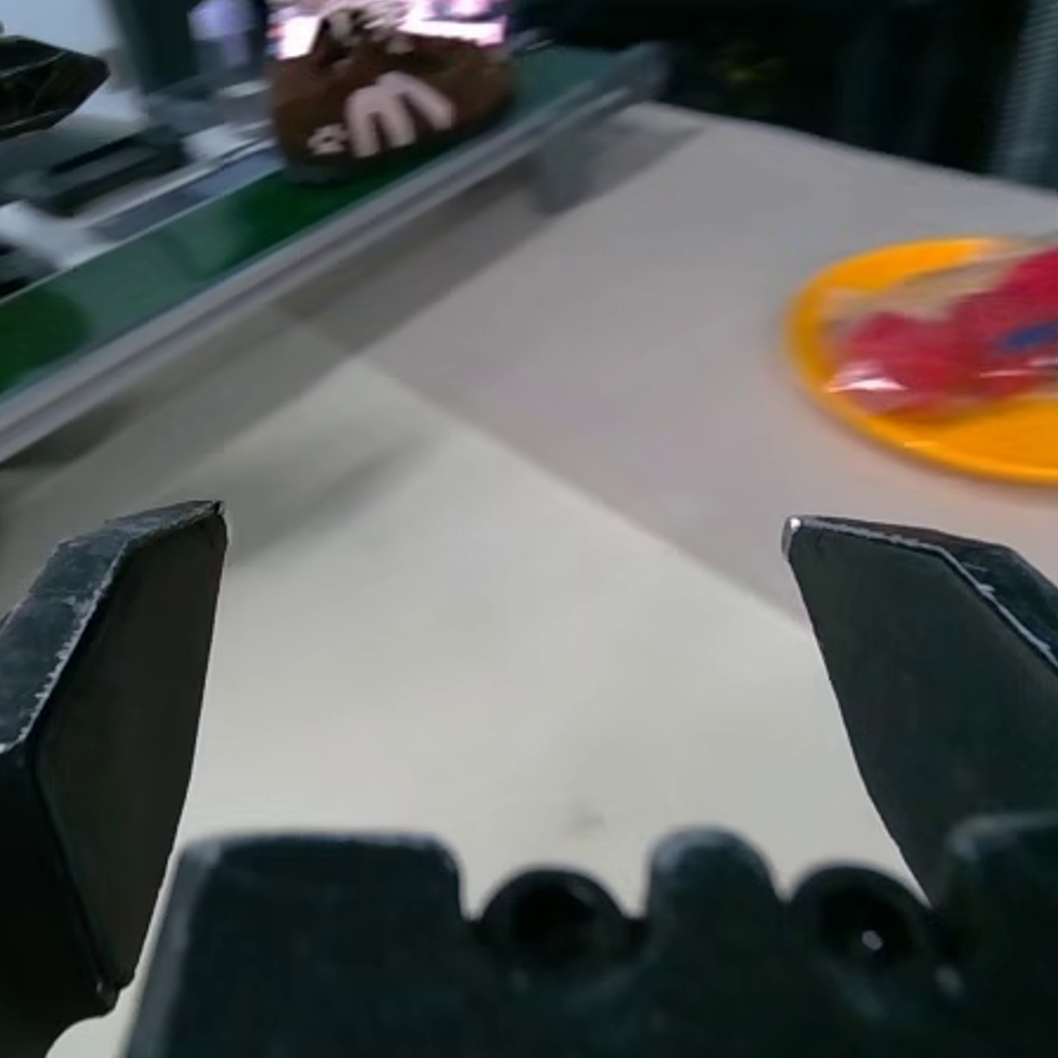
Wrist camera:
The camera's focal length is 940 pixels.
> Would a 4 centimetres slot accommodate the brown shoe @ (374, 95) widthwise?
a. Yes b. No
b.
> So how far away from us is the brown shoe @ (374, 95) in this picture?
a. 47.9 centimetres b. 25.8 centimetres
a.
